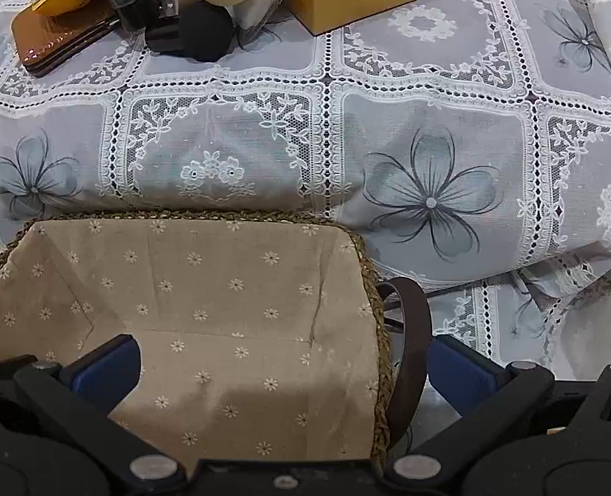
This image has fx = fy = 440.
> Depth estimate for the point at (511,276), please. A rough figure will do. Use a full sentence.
The point at (511,276) is at a depth of 28 cm.
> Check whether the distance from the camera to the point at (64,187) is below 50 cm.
Yes
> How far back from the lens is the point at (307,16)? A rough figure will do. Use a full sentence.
The estimated depth of the point at (307,16) from the camera is 25 cm.
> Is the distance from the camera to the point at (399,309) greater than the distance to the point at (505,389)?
Yes
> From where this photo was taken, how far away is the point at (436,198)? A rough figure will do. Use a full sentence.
The scene depth at the point at (436,198) is 23 cm.
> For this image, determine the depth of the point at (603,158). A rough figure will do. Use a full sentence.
Along the camera's viewing axis, the point at (603,158) is 22 cm out.
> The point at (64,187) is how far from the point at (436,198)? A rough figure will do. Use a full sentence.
Taking depth into account, the point at (436,198) and the point at (64,187) are 22 cm apart.
